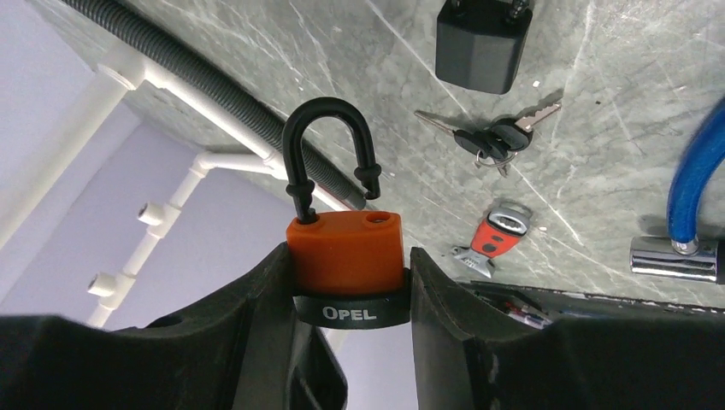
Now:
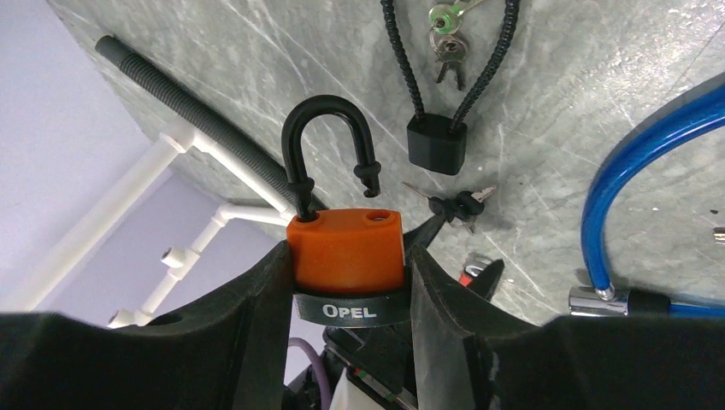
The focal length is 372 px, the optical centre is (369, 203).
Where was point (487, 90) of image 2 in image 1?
out of view
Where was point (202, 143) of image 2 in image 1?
[155, 75]
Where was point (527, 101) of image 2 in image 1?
out of view
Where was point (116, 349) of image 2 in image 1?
on the gripper
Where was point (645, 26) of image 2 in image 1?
out of view
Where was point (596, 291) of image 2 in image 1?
[672, 244]
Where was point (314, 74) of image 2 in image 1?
out of view
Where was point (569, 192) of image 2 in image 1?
[677, 111]
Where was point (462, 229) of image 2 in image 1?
[492, 169]
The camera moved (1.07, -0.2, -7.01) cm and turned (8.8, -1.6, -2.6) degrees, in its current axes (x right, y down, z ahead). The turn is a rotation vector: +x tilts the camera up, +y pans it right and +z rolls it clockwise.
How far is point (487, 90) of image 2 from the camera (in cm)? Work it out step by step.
In image 1: out of view, so can't triangulate
Depth: about 18.7 cm
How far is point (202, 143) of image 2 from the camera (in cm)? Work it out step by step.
In image 1: (155, 75)
Lens distortion: small
With the camera's turn undone = (155, 75) rotated by (-8.8, 1.6, 2.6) degrees = (181, 129)
Disparity in x = 181 - 202 = -21 px
Pixels from centre = 181 - 369 = -188 px
Depth = (focal length * move right - pixels from centre * move ahead) / disparity = (372 * 1.07 - (-188) * (-7.01)) / (-21) = (398.04 - 1317.88) / (-21) = -919.84 / (-21) = 43.8 cm
